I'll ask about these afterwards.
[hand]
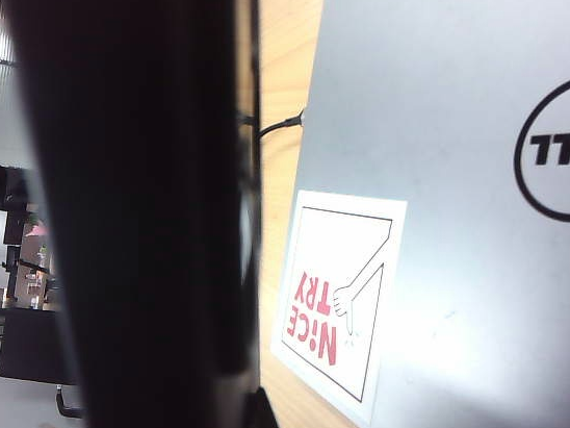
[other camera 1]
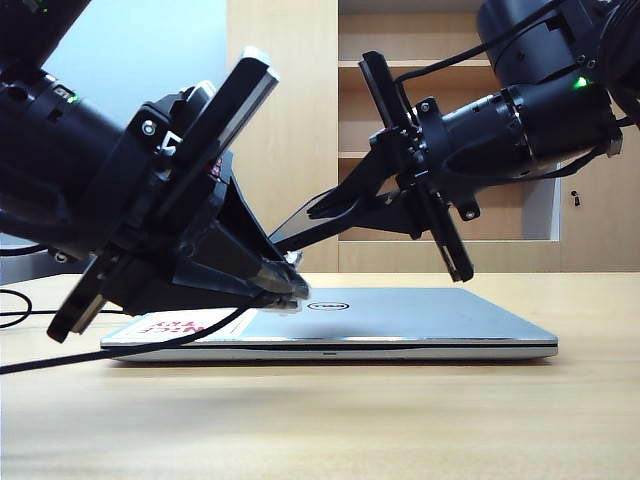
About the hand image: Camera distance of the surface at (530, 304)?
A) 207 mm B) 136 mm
B
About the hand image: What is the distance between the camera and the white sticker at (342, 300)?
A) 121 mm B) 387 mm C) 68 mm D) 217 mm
D
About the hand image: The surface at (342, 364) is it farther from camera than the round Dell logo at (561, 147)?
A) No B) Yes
B
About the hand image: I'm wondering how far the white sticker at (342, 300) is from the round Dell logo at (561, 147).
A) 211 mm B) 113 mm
B
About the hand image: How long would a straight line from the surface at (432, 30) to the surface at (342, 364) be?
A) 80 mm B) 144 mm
B
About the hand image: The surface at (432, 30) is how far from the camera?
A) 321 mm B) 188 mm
B
